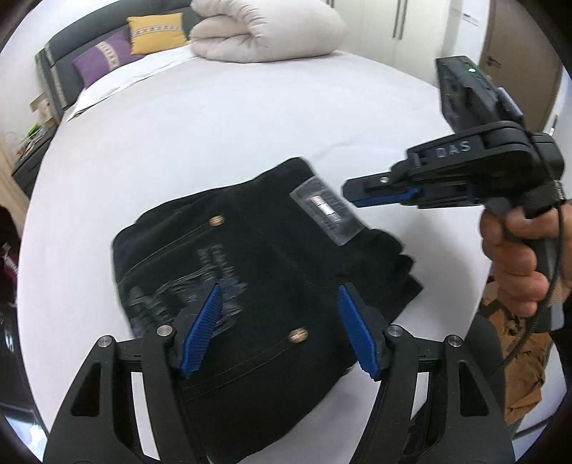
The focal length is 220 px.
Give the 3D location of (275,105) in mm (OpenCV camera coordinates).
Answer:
(-17, -301, 452)

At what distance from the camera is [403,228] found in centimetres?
23.8

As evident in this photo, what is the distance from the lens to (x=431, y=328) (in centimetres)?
17.1

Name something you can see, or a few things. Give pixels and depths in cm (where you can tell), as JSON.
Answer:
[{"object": "purple cushion", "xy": [104, 60]}, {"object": "grey waistband label", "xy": [329, 211]}, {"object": "white bed", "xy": [214, 135], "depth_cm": 37.7}, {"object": "yellow cushion", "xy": [157, 30]}, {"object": "rolled cream duvet", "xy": [264, 32]}, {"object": "black pants", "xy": [250, 285], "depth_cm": 18.4}]

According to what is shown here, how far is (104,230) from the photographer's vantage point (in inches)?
10.12

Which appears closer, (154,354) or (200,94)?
(154,354)

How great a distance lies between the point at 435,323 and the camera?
0.17 meters

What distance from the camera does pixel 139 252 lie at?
0.20 m

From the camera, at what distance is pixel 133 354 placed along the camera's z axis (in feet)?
0.21

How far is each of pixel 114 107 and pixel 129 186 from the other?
63.8 centimetres

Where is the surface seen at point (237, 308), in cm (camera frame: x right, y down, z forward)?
(-3.7, 6.0, 17.2)

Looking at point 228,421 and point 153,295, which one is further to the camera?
point 153,295

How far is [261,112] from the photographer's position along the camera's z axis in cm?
42.9

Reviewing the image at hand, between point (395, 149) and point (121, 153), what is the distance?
565 millimetres

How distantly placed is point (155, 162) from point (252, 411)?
39.5 cm

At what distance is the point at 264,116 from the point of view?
1.374 ft

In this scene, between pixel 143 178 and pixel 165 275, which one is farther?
pixel 143 178

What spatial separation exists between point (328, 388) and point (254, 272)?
11.9 cm
